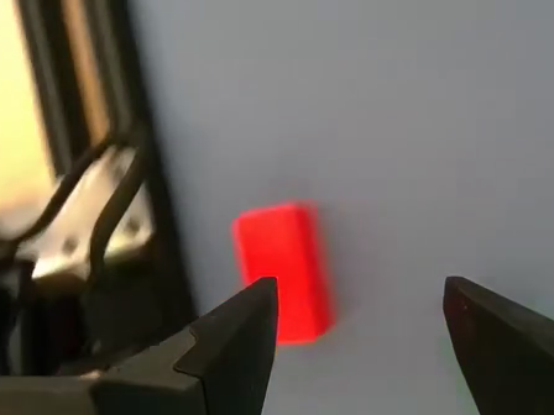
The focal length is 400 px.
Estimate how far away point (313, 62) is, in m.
0.177
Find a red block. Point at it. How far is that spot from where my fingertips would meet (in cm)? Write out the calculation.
Where the fingertips would meet: at (358, 296), depth ≈ 11.0 cm
Red block: at (275, 234), depth ≈ 17.9 cm
Forward = object depth − fingertip depth = 17.9 − 11.0 = 6.9 cm
Right of the fingertips ≈ -3.1 cm
Down from the fingertips ≈ -1.6 cm
Straight-line distance = √(forward² + right² + down²) = √(6.9² + (-3.1)² + (-1.6)²) = 7.7 cm
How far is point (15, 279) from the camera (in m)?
0.162
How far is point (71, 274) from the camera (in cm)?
18.3
